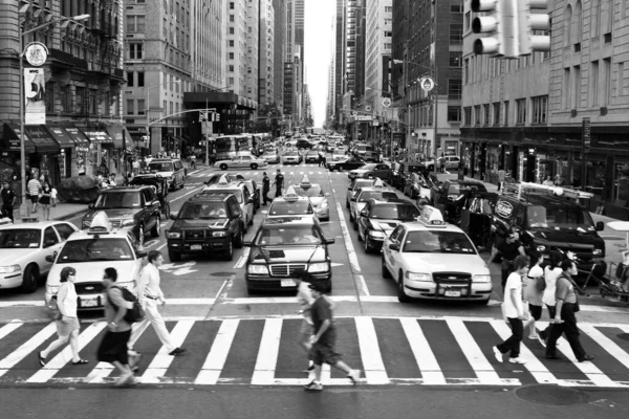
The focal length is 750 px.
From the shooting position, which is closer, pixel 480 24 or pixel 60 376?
pixel 480 24

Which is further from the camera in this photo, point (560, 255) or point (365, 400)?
point (560, 255)

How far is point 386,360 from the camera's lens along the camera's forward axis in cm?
1151

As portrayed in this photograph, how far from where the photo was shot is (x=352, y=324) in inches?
545

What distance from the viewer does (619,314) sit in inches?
600

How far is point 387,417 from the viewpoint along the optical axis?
8961 millimetres

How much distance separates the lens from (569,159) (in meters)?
40.3

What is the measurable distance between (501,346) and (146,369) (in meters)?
5.32

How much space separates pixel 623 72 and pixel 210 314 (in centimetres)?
2561

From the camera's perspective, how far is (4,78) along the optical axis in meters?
42.7

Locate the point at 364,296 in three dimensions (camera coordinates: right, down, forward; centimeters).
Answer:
(108, 191, 1631)

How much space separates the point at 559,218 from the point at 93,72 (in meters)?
44.0

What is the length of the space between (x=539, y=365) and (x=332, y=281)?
7471mm

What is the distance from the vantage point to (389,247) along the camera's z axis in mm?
17234

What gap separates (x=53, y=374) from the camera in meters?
10.8

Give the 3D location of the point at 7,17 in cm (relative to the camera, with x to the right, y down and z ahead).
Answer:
(-1724, -1082, 4212)

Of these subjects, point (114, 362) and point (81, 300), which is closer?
point (114, 362)

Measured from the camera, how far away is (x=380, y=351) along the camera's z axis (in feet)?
39.5

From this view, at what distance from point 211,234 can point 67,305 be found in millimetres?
9843

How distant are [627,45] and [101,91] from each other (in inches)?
1619

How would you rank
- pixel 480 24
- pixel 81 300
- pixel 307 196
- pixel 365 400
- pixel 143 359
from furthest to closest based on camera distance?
1. pixel 307 196
2. pixel 81 300
3. pixel 143 359
4. pixel 365 400
5. pixel 480 24

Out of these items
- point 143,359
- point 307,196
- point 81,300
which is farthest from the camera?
point 307,196

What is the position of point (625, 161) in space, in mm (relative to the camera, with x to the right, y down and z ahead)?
(13419, -2059, 32344)
